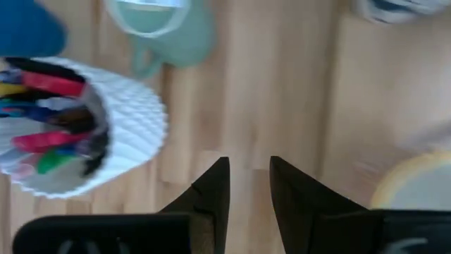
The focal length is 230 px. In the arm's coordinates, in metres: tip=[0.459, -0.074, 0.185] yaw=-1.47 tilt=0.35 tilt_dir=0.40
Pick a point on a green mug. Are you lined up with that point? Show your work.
Green mug: pixel (170, 30)
Spot straight below the gripper: (253, 138)
Offset right in the picture ~ -0.073 m
Offset up in the picture ~ 0.102 m
Picture right, in the arm's axes = (cos(yaw), sin(yaw)) = (cos(-1.47), sin(-1.47)) = (0.101, -0.995)
Picture up, in the arm's axes = (-sin(yaw), cos(yaw)) = (0.995, 0.101)
Move = offset right * picture right + offset up * picture up = -0.073 * (0.101, -0.995) + 0.102 * (0.995, 0.101) = (0.094, 0.083) m
Goal = tip + move = (0.459, -0.074) + (0.094, 0.083) = (0.553, 0.009) m
Distance to move = sqrt(0.094**2 + 0.083**2) = 0.125 m
Lined up (within 0.02 m)? 0.125 >= 0.02, so no
